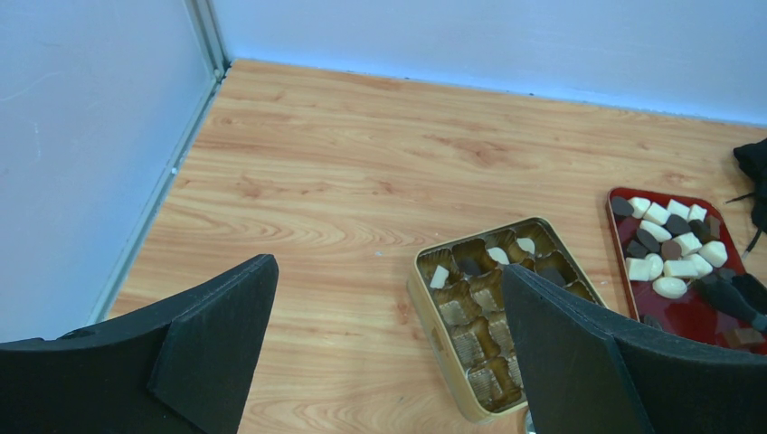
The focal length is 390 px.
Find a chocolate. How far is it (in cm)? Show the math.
Position in the image: (646, 239)
Edge pixels: (637, 230), (658, 251)
Size in the image = √((658 - 637)² + (251 - 230)²) = 30 px
True size ≈ 3.7 cm
Depth = focal length · true size / size in the image = 390 · 3.7 / 30 = 48.1 cm
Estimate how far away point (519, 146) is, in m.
0.620
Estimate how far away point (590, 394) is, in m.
0.082
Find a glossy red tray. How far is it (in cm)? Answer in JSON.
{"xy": [691, 320], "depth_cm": 47.6}
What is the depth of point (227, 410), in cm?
10.7
